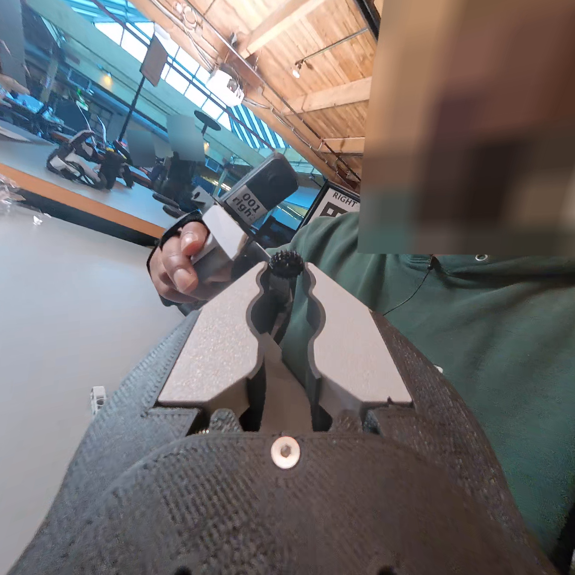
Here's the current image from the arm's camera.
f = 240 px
Calculate the distance from point [174, 249] to point [195, 241]. I need it in cm. -> 2.7
Which is at less depth: the small black gear at [286, 266] or the grey table at [62, 311]? -> small black gear
What depth would a depth sensor at the camera report for point [165, 255] in cm? -> 22.0
depth check: point [301, 109] beyond point [116, 378]? -> Yes.
Give me the direct distance from the small black gear at [286, 266] to the grey table at [62, 311]. I need it in cm. -> 29.2
At what distance from the camera does point [195, 241] appear in cm? -> 20.6
Farther one, point [540, 493] or point [204, 347]? -> point [540, 493]
